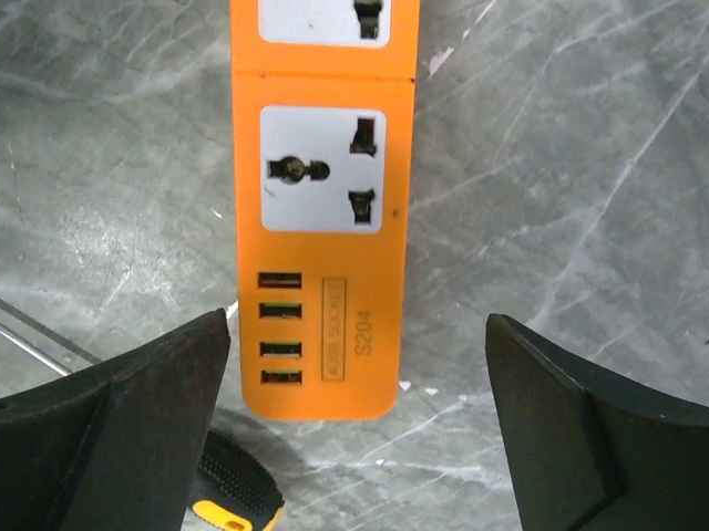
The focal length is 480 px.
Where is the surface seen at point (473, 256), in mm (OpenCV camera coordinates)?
(43, -3, 173)

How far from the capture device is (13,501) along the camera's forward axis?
63 mm

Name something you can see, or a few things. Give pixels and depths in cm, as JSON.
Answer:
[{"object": "orange strip", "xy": [324, 221], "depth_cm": 13.5}]

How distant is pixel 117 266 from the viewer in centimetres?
17.1

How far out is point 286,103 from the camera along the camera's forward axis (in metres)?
0.127

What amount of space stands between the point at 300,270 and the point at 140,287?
69mm

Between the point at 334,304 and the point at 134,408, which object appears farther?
the point at 334,304

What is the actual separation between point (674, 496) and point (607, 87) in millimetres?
142

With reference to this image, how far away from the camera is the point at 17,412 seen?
2.94 inches

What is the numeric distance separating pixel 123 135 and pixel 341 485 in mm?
154

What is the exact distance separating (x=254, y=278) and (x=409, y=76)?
0.230 ft

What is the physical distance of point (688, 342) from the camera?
184mm

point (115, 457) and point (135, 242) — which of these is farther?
point (135, 242)

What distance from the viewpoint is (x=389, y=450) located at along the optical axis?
193mm

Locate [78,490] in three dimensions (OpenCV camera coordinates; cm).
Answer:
(-4.3, 3.5, 7.6)

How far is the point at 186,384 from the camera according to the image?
122 mm

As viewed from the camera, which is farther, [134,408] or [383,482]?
[383,482]

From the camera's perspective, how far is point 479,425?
19.1cm
